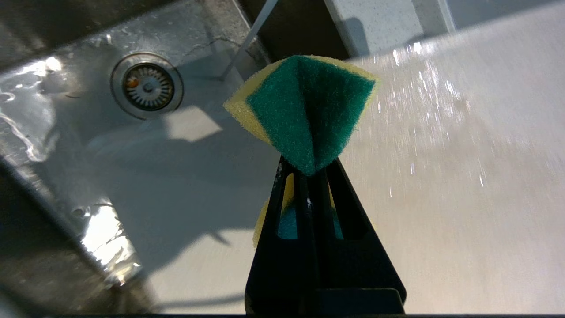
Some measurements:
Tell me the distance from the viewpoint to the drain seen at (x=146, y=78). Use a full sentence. The drain seen at (x=146, y=78) appears at a camera distance of 52.1 cm.
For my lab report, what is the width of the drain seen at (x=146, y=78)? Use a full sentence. The width across the drain seen at (x=146, y=78) works out to 11.8 cm.
